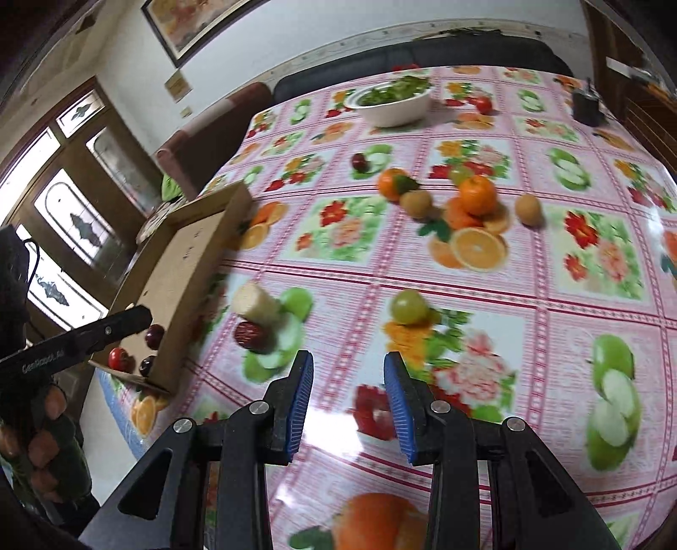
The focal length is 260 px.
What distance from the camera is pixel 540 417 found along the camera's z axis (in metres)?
0.100

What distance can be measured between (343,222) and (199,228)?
270mm

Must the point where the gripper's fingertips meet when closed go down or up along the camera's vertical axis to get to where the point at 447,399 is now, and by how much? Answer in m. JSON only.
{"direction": "down", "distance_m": 0.024}

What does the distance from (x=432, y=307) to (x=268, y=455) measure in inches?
5.44

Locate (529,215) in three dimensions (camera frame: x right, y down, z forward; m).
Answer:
(0.147, -0.061, 0.163)

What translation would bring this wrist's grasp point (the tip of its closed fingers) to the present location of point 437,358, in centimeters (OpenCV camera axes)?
(5.5, 0.4, 1.8)

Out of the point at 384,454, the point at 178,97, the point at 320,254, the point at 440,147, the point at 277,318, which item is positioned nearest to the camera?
the point at 384,454

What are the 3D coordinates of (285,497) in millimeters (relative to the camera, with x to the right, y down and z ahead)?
(-36, 125, 119)

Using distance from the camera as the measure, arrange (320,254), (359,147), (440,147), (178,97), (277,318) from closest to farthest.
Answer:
(277,318) < (320,254) < (440,147) < (359,147) < (178,97)

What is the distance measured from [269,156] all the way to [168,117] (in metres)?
2.790

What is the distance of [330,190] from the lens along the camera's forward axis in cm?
29.8

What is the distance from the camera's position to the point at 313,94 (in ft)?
1.618

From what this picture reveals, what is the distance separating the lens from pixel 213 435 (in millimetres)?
65

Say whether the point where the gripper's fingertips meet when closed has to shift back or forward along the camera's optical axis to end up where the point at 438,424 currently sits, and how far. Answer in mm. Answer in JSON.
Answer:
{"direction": "back", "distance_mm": 60}

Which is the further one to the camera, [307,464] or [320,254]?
[320,254]

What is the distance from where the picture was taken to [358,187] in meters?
0.281

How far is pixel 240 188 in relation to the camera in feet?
1.074

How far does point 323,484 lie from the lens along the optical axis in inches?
4.74

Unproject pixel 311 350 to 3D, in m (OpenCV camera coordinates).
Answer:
(-0.024, 0.042, 0.182)

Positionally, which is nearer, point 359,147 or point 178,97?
point 359,147

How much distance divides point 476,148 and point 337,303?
253mm

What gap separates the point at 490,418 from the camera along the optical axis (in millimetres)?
113

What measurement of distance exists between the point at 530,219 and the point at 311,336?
197mm

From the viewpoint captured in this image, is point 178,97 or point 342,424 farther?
point 178,97

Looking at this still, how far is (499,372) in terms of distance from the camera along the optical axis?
12.7cm

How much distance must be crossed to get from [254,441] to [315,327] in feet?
0.436

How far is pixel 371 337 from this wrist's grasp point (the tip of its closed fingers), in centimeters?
4.6
